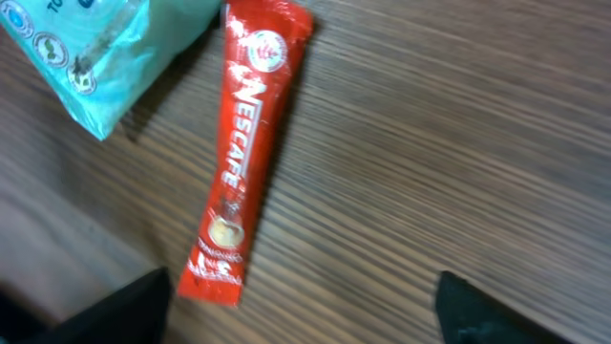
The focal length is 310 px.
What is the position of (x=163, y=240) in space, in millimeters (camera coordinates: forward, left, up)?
(185, 83, -41)

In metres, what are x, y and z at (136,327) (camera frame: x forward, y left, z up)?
(0.078, 0.042, -0.040)

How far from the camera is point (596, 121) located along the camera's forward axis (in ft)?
0.322

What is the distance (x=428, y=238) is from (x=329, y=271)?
49 mm

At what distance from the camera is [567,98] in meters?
0.099

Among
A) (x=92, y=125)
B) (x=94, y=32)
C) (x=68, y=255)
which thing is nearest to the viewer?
(x=94, y=32)

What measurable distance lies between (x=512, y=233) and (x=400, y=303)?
0.055 metres

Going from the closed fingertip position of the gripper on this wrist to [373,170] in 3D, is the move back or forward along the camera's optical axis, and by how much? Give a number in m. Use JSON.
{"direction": "forward", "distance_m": 0.033}

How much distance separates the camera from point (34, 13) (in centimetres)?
12.5

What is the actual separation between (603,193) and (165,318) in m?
0.147

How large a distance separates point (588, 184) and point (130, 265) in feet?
0.785

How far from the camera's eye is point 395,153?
0.123m

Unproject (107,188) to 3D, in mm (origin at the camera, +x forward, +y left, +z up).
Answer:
(192, 122, -11)

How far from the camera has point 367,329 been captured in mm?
149

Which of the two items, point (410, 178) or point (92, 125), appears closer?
point (410, 178)

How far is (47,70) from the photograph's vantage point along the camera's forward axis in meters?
0.139

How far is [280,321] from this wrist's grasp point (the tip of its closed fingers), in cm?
8.8

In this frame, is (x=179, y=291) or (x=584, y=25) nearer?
(x=584, y=25)

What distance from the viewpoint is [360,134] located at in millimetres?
126

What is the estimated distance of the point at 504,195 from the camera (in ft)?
0.370

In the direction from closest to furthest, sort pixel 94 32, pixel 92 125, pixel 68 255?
1. pixel 94 32
2. pixel 92 125
3. pixel 68 255

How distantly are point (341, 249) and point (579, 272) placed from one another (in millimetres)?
88

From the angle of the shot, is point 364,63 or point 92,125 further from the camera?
point 92,125

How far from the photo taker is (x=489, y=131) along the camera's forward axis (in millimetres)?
109

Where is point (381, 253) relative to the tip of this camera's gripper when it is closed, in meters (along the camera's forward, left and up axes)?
(0.041, -0.035, -0.002)

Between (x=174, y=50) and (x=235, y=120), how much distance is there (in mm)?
43

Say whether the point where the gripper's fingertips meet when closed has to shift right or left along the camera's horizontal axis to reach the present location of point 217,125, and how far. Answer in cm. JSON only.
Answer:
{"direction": "left", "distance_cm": 4.1}
